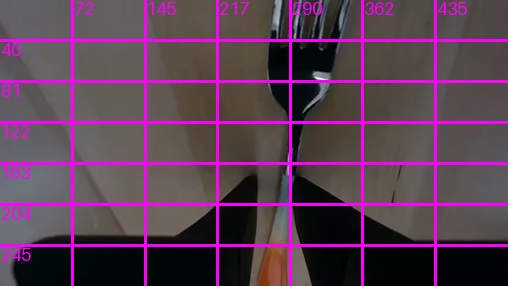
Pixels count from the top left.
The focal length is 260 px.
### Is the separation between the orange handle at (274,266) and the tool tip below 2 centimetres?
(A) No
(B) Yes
(A) No

